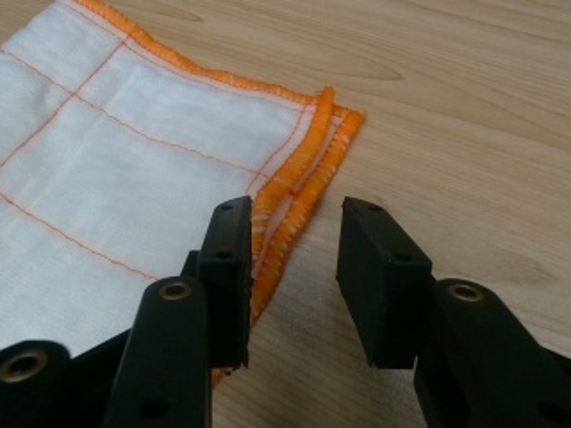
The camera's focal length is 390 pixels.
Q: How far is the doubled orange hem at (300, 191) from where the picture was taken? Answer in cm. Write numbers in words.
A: thirteen centimetres
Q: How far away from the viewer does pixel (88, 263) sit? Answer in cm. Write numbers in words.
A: twelve centimetres
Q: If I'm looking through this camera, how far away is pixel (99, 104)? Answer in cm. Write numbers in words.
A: fifteen centimetres
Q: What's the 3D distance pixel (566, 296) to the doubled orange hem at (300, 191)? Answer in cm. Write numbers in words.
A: eight centimetres
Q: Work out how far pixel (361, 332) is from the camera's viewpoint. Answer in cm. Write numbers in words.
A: eight centimetres
